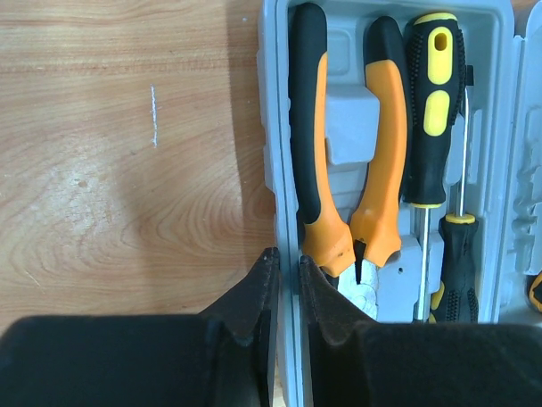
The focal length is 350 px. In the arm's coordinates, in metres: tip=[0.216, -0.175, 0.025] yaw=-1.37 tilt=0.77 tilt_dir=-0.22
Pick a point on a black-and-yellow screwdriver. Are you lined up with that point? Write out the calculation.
Black-and-yellow screwdriver: at (437, 53)
Where the gripper would land if lowered straight down: (276, 250)
Error right in the image: about 0.060 m
Error up in the image: about 0.088 m
Image right, in the arm's axes = (cos(yaw), sin(yaw)) = (cos(-1.37), sin(-1.37)) = (0.199, -0.980)
Image up, in the arm's axes = (-sin(yaw), cos(yaw)) = (0.980, 0.199)
Move = error right * image right + error up * image up = 0.060 * (0.199, -0.980) + 0.088 * (0.980, 0.199) = (0.098, -0.041) m
New position = tip + move = (0.216, -0.175) + (0.098, -0.041) = (0.314, -0.216) m
Distance to move = sqrt(0.098^2 + (-0.041)^2) = 0.106 m
Lined up (within 0.02 m)? 0.106 >= 0.02, so no
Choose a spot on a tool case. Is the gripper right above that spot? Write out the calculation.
Tool case: at (537, 214)
Where the gripper would land if lowered straight down: (276, 250)
Error right in the image: about 0.157 m
Error up in the image: about 0.013 m
Image right, in the arm's axes = (cos(yaw), sin(yaw)) = (cos(-1.37), sin(-1.37)) = (0.199, -0.980)
Image up, in the arm's axes = (-sin(yaw), cos(yaw)) = (0.980, 0.199)
Move = error right * image right + error up * image up = 0.157 * (0.199, -0.980) + 0.013 * (0.980, 0.199) = (0.044, -0.151) m
New position = tip + move = (0.216, -0.175) + (0.044, -0.151) = (0.260, -0.326) m
Distance to move = sqrt(0.044^2 + (-0.151)^2) = 0.157 m
Lined up (within 0.02 m)? 0.157 >= 0.02, so no
